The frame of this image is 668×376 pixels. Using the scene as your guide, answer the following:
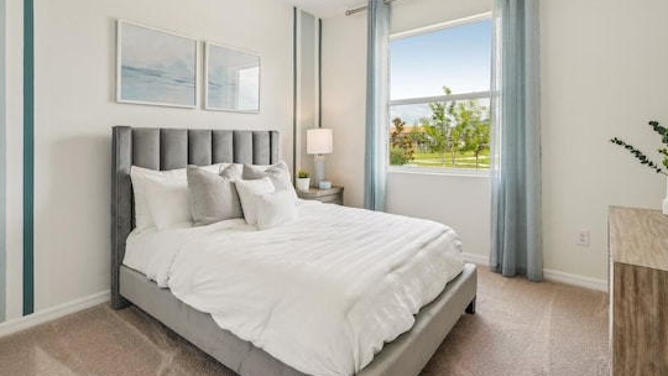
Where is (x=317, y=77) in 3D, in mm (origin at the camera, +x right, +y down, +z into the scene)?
(-200, -1364, 4236)

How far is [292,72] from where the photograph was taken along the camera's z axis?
3.96 metres

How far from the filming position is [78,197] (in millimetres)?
2445

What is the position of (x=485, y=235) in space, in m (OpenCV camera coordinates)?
(1.43, 0.45, 3.24)

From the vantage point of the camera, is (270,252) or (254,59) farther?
(254,59)

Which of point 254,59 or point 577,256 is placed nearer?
point 577,256

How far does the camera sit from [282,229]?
87.4 inches

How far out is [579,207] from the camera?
9.02ft

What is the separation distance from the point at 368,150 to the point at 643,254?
280 centimetres

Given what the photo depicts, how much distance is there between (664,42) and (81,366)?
4.12 metres

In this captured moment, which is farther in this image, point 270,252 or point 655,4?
point 655,4

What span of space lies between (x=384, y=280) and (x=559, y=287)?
2.08 meters

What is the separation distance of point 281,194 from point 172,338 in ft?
3.54

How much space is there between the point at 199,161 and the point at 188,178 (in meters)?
0.56

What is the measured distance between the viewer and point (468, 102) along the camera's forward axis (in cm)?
334

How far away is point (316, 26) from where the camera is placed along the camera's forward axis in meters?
4.20

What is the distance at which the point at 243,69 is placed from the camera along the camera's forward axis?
11.2 feet

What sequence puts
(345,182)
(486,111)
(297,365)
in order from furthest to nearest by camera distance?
(345,182)
(486,111)
(297,365)

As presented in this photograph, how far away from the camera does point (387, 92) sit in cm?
380

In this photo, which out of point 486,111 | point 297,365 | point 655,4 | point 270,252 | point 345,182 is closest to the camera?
point 297,365

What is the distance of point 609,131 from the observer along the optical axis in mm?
2582

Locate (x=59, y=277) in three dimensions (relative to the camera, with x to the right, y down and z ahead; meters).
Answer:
(-1.83, 0.60, 2.39)

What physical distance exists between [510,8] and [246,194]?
2.62 metres
